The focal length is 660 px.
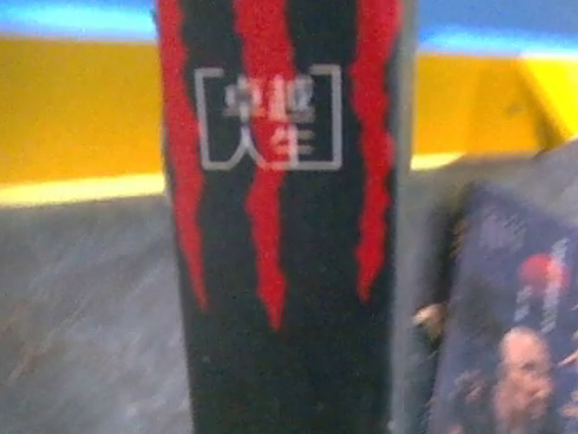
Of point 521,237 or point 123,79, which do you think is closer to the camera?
point 123,79

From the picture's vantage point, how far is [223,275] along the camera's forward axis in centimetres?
4.7

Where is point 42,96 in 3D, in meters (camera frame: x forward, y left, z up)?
(0.330, 0.120, 0.059)

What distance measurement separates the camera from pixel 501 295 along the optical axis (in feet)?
1.327

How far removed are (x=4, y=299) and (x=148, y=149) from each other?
0.103m

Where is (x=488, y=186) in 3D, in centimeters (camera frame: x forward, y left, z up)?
(43.9, -13.4, 2.0)

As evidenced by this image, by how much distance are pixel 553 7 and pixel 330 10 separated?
0.336 meters

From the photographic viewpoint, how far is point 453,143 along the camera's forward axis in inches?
18.22

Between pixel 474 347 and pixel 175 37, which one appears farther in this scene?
pixel 474 347

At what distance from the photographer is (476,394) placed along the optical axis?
0.366 metres

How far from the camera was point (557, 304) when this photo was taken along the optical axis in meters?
0.420

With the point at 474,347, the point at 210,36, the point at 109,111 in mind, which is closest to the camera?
the point at 210,36

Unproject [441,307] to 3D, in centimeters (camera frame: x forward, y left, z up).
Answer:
(40.8, -9.6, -5.7)

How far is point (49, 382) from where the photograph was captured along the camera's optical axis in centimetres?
29.2

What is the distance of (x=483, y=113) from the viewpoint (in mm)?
490

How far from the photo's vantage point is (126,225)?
0.338 metres

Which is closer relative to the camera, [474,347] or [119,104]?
[119,104]

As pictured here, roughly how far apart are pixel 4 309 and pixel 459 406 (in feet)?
0.783

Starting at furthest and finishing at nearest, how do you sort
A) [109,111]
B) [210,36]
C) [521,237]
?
[521,237] > [109,111] > [210,36]

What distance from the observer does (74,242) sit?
0.322 metres

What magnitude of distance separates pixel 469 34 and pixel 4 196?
8.81 inches

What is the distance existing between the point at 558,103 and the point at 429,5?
269 millimetres
